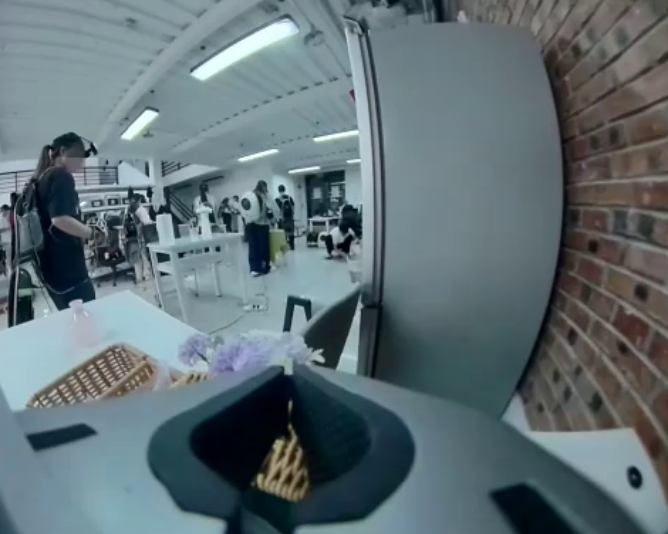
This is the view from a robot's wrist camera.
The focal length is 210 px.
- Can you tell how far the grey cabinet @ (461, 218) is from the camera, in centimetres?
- The depth is 52.5 cm.
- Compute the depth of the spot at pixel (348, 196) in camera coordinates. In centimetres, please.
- That's 450.5 cm.
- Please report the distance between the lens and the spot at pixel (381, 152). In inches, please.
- 21.5 in, roughly.
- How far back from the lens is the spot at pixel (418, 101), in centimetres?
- 47.6 cm.
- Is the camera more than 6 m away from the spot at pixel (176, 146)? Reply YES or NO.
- NO.
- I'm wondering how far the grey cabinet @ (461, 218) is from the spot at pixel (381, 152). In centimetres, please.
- Somewhere around 26.7 cm.
